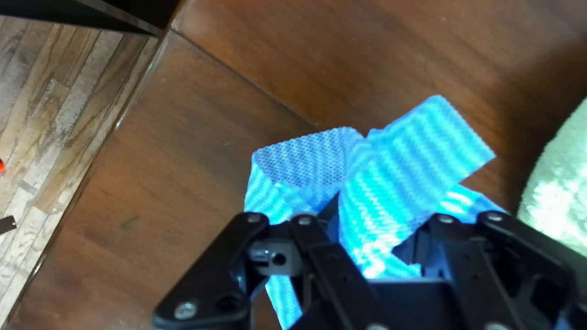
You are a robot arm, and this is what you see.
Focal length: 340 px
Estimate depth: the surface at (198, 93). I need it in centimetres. 19.4 centimetres.
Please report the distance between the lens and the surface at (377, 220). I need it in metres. Somewhere near 0.131 metres.
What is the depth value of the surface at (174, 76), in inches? 7.6 inches.
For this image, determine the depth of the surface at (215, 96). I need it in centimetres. Around 19.4 centimetres.
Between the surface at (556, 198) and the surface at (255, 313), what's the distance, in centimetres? That's roughly 15.7 centimetres.
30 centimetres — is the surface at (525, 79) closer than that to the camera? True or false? true
